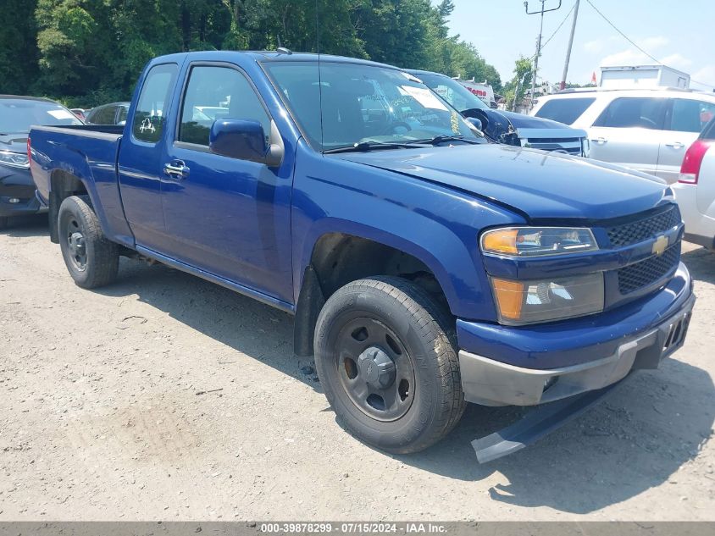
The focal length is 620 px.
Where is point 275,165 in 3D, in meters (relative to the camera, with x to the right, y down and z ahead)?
(-0.45, -0.56, 3.39)

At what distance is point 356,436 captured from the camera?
3197 mm

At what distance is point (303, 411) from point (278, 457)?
0.48 metres

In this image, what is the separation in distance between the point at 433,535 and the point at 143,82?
392 cm

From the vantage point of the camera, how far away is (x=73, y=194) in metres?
5.74

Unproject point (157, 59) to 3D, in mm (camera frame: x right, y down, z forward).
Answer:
(-1527, -1595, 4724)

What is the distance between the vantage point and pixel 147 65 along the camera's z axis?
4798mm

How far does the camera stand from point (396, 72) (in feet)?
14.5

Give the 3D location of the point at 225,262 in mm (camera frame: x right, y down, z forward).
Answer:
(-835, -32, 3909)

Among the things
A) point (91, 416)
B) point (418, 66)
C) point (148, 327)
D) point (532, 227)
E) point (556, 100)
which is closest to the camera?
point (532, 227)

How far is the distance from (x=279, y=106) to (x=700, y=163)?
4.17 m

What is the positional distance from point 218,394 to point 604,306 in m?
2.25

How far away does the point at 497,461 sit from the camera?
9.94 feet

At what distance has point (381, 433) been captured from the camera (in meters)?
3.03

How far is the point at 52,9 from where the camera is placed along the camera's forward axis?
84.2ft

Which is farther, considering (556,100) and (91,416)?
(556,100)

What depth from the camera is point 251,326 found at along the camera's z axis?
4762 mm

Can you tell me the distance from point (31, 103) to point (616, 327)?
9.36 meters

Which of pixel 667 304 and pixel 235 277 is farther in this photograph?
pixel 235 277

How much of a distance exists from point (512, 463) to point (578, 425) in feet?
1.73

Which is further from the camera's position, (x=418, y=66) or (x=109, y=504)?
(x=418, y=66)

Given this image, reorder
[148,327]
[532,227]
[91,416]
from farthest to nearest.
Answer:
[148,327] → [91,416] → [532,227]

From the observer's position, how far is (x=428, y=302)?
282 cm
